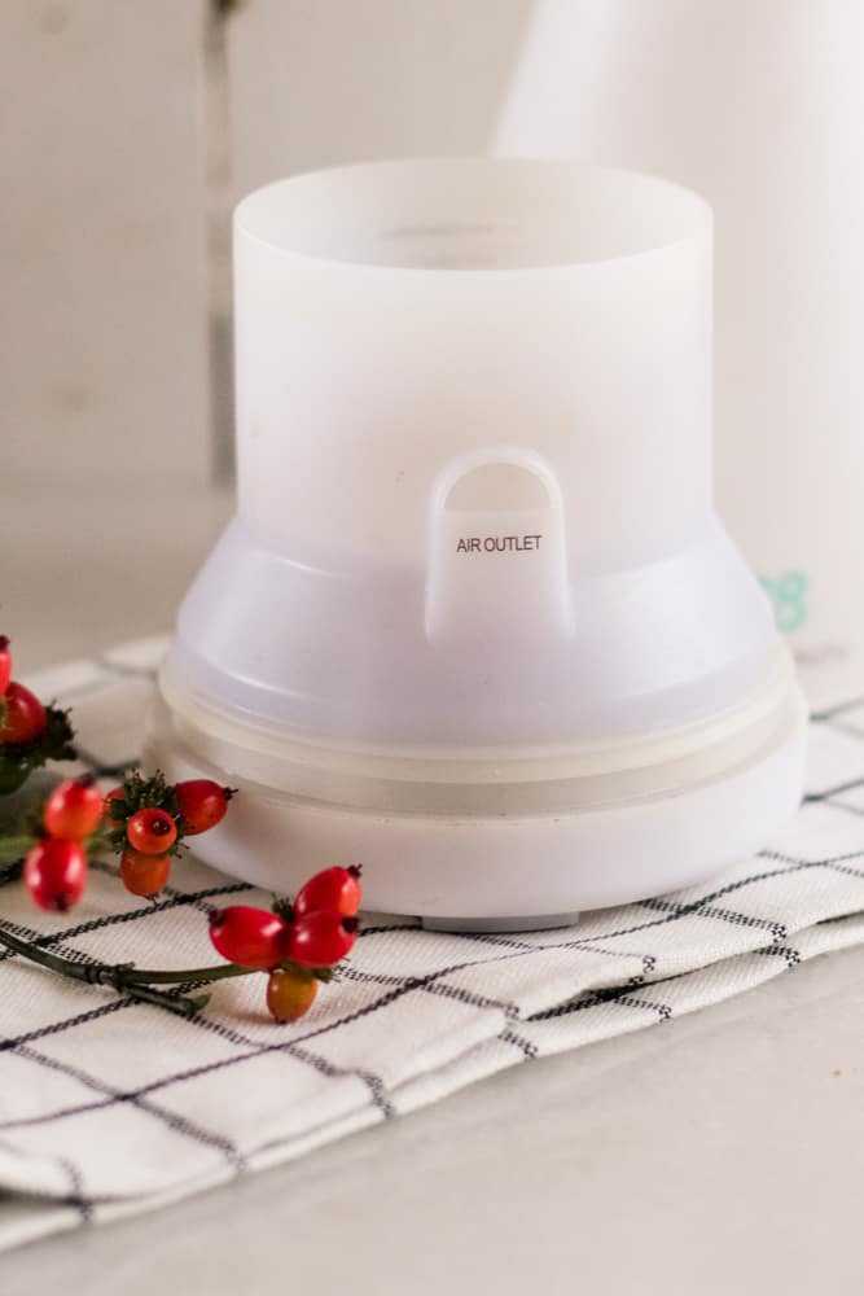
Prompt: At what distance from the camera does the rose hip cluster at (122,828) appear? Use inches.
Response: Roughly 20.4 inches.

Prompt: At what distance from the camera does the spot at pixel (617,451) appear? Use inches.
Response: Roughly 20.5 inches.

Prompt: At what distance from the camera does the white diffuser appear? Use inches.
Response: Roughly 20.1 inches.

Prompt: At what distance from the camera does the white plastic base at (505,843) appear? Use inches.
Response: Roughly 20.2 inches.

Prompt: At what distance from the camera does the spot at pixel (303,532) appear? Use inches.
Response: Roughly 20.8 inches.

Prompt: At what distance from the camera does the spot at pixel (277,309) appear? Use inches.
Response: Roughly 20.6 inches.

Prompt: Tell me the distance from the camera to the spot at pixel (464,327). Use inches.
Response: Roughly 20.0 inches.

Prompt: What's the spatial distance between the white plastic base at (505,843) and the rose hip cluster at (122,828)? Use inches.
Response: Roughly 2.5 inches.

